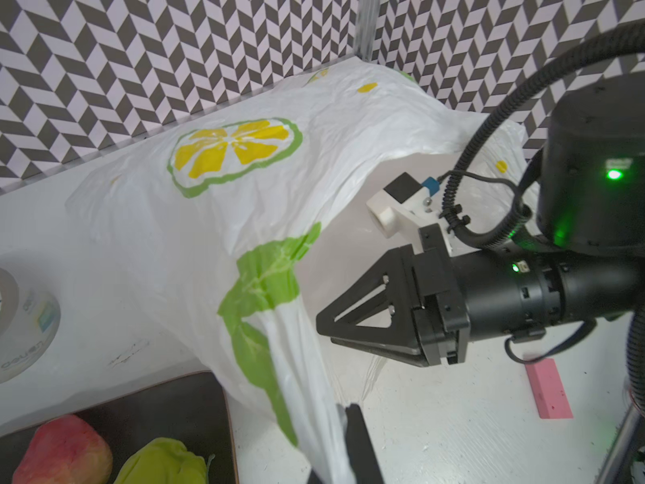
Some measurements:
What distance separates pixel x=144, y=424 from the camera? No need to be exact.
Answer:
Approximately 25 cm.
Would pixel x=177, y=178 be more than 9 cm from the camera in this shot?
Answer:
yes
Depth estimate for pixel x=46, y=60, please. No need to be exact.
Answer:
It's about 37 cm away.
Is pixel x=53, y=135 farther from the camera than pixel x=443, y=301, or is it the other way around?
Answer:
Pixel x=53, y=135 is further away.
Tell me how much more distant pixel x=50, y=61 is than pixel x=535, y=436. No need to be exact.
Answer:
Depth difference is 11 cm.
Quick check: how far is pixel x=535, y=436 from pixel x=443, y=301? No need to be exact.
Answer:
They're about 27 cm apart.
